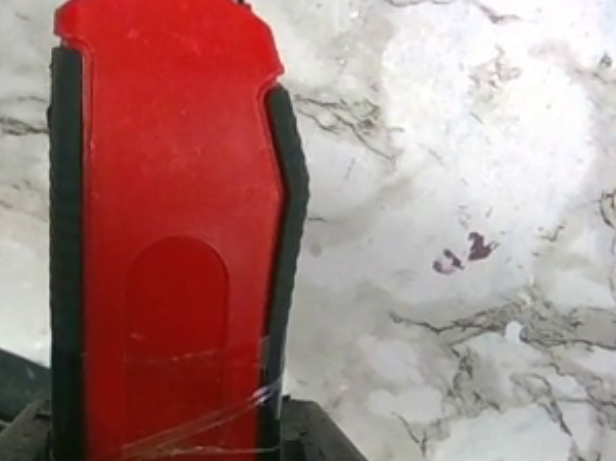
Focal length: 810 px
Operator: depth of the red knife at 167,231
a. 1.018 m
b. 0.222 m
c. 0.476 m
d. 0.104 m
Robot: d
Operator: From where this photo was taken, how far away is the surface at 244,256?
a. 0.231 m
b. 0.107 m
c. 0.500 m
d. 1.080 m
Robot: b
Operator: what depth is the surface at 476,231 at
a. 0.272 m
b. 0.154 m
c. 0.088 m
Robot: a
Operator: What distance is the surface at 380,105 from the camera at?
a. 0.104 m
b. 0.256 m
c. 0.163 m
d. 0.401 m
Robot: b
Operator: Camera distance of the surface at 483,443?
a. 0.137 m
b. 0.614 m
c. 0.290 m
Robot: c
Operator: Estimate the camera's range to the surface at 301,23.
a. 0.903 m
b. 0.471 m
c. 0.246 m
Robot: c
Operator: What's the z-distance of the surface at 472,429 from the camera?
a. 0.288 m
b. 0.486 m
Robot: a
